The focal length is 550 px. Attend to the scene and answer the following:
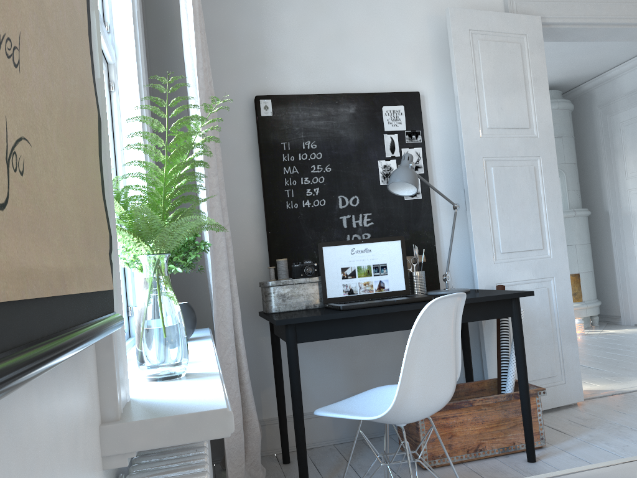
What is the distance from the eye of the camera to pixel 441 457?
2499 millimetres

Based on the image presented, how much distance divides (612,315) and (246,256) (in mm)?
5215

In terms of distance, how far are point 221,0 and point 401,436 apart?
8.15ft

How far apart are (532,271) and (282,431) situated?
1.68m

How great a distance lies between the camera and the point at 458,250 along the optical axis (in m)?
3.23

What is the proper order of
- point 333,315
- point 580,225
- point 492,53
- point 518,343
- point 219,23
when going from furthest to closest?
point 580,225, point 492,53, point 219,23, point 518,343, point 333,315

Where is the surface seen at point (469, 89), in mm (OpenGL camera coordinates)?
(853, 900, -3120)

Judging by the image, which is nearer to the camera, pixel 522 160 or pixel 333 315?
pixel 333 315

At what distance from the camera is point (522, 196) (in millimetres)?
3205

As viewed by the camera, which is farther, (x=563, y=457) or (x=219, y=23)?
(x=219, y=23)

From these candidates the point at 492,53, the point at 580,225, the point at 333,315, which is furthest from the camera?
the point at 580,225

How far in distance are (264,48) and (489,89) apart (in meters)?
1.31

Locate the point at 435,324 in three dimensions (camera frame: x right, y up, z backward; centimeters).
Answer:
(37, -24, -177)

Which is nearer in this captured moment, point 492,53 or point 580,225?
point 492,53

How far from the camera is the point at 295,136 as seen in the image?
3002mm

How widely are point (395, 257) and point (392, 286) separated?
0.14 m

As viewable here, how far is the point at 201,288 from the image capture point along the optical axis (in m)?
2.91

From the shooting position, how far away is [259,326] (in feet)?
9.71

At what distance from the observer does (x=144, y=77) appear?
2.08 meters

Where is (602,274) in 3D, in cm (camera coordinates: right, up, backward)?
(337, -30, -654)

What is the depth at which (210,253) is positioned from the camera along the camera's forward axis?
202cm

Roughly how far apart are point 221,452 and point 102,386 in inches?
88.1

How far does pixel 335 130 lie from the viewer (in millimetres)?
3052
